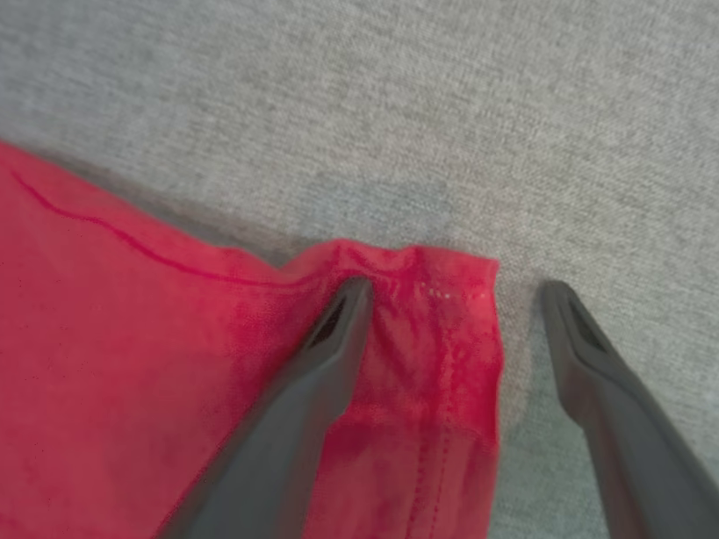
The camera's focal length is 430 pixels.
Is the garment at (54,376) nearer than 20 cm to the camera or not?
yes
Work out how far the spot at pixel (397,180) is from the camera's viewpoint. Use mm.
97 mm
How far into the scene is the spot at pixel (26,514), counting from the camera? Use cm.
11.0 cm
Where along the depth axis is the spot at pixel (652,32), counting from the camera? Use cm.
8.9 cm
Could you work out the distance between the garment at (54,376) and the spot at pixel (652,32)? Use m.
0.158 m
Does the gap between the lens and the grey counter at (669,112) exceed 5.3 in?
no
